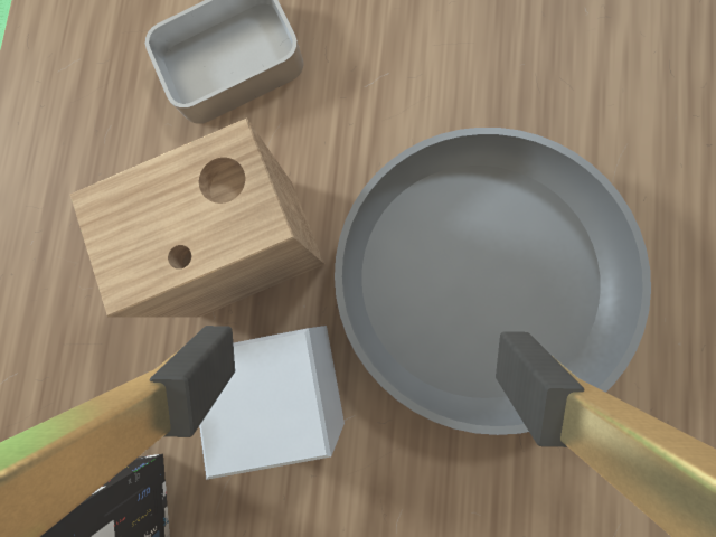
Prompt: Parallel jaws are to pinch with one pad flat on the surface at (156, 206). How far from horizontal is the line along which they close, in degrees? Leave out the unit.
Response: 90

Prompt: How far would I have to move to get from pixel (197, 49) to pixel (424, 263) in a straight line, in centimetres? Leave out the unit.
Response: 17.0

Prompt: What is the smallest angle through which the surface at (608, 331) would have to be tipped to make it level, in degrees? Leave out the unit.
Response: 57

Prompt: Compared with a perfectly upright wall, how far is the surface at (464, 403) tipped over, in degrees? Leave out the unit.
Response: 41

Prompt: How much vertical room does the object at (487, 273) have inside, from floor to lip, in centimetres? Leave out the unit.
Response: 1.7

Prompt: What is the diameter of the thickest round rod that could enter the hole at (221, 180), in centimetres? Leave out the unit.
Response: 1.7

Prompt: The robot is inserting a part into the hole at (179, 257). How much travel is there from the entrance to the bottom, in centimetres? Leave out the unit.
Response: 1.0

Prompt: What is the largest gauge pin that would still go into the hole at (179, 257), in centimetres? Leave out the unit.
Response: 0.8

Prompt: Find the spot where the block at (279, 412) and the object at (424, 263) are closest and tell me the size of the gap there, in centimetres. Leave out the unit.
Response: 1.0

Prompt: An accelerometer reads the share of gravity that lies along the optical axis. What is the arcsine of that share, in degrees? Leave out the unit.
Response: 82

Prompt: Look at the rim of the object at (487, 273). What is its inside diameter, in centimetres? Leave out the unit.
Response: 12.6

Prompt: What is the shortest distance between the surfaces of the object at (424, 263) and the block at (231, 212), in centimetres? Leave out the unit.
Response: 0.8

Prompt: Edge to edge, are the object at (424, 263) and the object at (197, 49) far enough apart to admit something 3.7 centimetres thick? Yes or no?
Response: Yes

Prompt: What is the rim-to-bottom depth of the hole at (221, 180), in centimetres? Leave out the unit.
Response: 0.9

